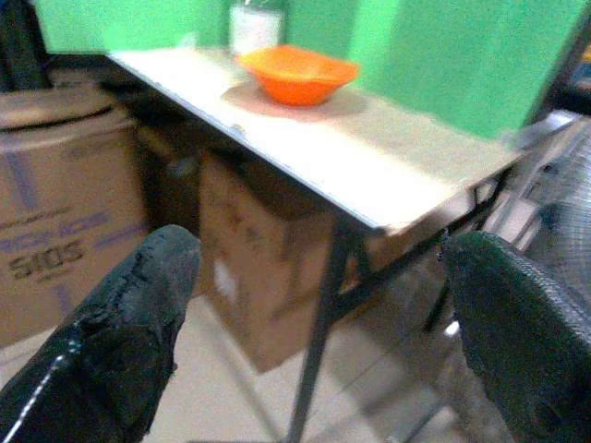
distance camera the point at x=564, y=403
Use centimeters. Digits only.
6
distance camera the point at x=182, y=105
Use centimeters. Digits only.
53
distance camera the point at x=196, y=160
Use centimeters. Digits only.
107
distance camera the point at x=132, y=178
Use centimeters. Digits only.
88
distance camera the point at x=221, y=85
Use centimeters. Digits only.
61
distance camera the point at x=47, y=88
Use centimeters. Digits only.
125
